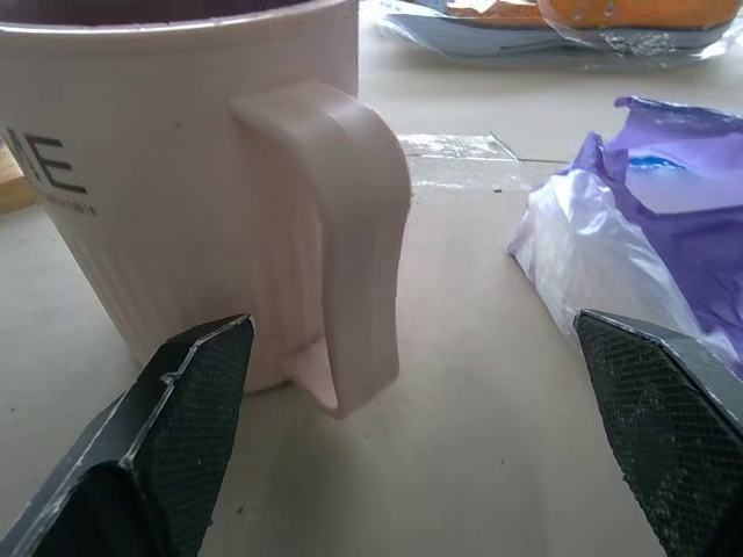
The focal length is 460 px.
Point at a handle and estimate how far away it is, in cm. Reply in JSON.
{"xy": [350, 156], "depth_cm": 7.1}
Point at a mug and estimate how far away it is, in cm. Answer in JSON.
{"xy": [200, 150], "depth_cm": 8.1}
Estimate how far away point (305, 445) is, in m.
0.113
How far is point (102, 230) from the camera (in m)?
0.088
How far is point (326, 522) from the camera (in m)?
0.099
